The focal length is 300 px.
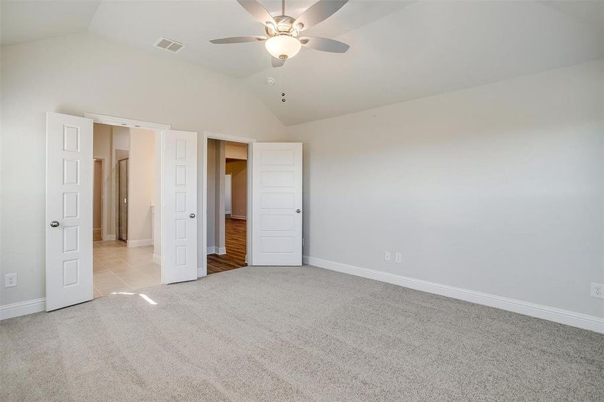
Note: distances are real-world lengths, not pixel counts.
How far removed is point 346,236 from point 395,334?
222cm

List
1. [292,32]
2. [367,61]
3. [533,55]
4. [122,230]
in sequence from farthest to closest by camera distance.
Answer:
[122,230] > [367,61] > [533,55] > [292,32]

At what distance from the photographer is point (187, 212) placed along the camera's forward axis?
4262 millimetres

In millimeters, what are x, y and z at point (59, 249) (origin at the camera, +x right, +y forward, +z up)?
(-2588, 3197, -518)

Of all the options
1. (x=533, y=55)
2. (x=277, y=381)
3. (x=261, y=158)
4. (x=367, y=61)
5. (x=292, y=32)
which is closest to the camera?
(x=277, y=381)

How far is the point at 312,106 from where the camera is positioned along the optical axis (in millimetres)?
4867

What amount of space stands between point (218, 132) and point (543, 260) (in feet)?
14.8

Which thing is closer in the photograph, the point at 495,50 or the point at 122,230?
the point at 495,50

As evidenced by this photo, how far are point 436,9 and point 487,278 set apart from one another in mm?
2901

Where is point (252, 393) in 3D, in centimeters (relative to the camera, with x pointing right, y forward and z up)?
(-32, 193, -124)

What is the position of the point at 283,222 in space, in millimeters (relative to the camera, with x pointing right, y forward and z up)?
(-315, 5211, -379)

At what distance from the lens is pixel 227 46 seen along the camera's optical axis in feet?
12.1

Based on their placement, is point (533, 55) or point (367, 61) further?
point (367, 61)

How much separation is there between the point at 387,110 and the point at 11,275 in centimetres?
482

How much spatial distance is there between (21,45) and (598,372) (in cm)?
579

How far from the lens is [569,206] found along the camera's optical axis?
2.98 m

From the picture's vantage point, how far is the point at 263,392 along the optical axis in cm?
194

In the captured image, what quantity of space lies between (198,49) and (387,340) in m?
3.94

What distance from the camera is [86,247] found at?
340cm

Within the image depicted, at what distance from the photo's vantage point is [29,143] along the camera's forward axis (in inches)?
121

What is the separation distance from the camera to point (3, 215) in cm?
296

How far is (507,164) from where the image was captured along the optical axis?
3.32 meters

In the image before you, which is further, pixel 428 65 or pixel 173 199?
pixel 173 199
